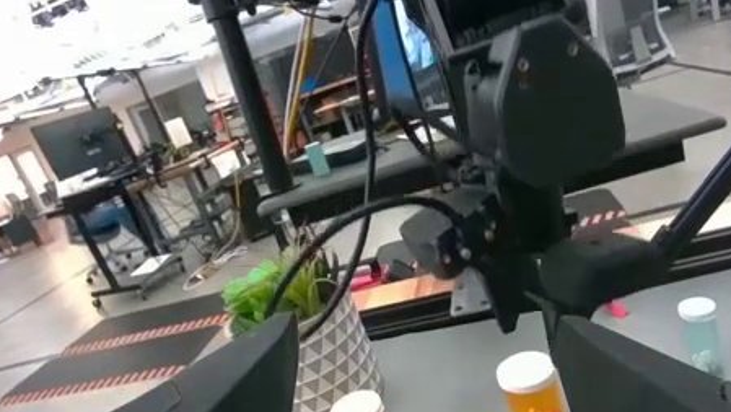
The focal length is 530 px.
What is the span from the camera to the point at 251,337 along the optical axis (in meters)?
0.09

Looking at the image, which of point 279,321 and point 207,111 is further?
point 207,111

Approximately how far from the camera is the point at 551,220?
0.30m

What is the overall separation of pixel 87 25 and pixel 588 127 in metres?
5.26

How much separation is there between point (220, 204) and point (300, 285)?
377.3 cm

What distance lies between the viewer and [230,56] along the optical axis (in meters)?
0.92

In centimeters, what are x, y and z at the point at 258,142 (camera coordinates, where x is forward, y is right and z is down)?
(95.0, -19.0, -11.1)

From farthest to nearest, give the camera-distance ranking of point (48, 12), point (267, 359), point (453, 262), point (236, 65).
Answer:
point (48, 12)
point (236, 65)
point (453, 262)
point (267, 359)

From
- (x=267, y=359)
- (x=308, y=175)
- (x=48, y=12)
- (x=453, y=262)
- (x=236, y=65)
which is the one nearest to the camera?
(x=267, y=359)

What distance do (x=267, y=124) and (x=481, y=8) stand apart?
692mm

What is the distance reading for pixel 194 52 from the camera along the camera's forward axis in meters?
4.85

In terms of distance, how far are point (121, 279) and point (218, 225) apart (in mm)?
835

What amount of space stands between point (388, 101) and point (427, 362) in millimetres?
406

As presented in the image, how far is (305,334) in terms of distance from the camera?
0.44 metres

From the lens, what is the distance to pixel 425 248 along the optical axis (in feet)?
1.04

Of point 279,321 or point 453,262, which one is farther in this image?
point 453,262

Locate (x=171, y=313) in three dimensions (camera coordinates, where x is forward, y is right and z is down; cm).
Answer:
(336.7, -124.0, 69.0)

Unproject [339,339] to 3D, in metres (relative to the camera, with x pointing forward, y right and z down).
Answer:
(0.486, -0.024, 0.125)

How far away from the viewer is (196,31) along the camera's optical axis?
4811 millimetres

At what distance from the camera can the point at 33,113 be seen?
15.634 feet

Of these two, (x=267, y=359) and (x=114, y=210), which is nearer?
(x=267, y=359)

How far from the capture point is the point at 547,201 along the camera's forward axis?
293mm

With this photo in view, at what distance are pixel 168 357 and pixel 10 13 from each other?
3.49 metres
